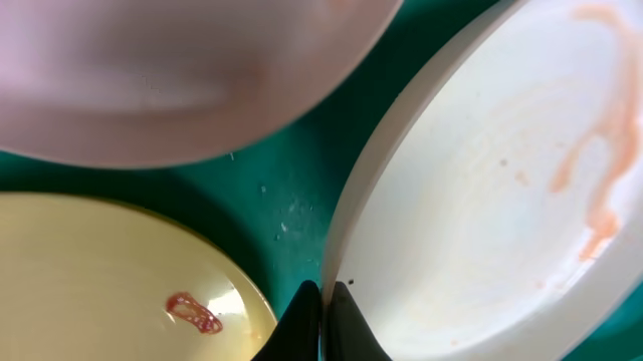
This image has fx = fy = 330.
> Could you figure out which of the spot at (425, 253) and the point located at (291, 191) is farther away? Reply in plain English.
Looks like the point located at (291, 191).
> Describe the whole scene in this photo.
Three rounded, dish-like objects sit on a dark teal surface: a pinkish one at the upper left, a pale yellow one at the lower left with a small red mark, and a white one on the right with orange-brown smears. The dark tips of a gripper reach in from the bottom edge, overlapping the rim of the white one.
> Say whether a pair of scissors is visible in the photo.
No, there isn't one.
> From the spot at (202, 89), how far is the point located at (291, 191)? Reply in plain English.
The distance is about 54 millimeters.
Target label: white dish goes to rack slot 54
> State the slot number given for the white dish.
Slot 54
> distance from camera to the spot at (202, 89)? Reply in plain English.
That's 118 millimeters.
